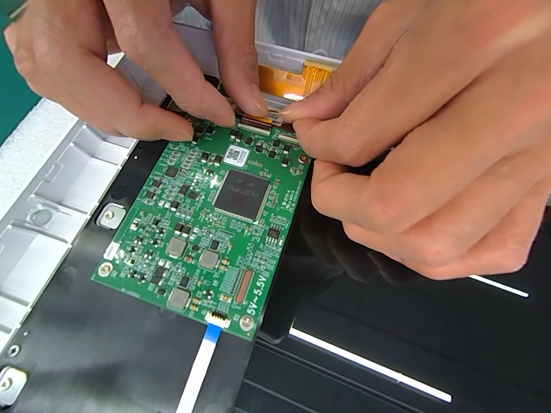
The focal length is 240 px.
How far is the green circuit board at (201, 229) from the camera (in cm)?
10.9
